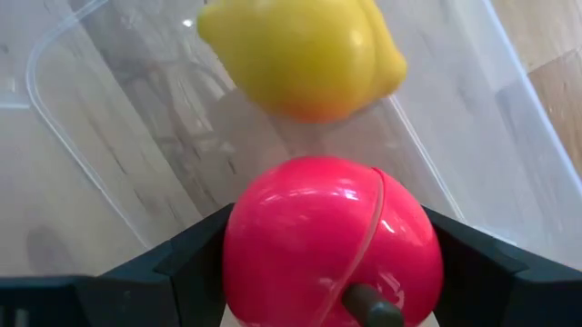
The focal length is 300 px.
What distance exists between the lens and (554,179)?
0.131 meters

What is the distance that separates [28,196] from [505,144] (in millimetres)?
198

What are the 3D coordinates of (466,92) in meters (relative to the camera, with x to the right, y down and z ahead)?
(0.072, -0.030, 0.121)

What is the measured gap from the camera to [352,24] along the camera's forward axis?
2.95 inches

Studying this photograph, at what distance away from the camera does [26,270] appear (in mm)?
121

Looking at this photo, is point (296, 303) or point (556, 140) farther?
point (556, 140)

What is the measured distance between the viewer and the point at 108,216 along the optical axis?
0.119 metres

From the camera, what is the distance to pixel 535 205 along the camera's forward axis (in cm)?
13.2

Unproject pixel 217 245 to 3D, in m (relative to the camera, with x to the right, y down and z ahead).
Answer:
(-0.021, 0.022, 0.080)

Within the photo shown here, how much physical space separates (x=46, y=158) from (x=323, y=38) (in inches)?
4.53

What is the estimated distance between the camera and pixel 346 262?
64mm

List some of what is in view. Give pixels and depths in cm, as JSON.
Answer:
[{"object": "red pepper", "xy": [332, 241], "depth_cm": 6.4}]

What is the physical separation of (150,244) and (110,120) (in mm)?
53

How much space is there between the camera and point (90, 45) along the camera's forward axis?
109mm

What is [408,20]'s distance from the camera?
0.378 ft

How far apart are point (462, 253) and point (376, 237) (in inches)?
0.96

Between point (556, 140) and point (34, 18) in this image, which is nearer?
point (34, 18)

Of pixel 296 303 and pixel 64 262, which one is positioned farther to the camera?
pixel 64 262
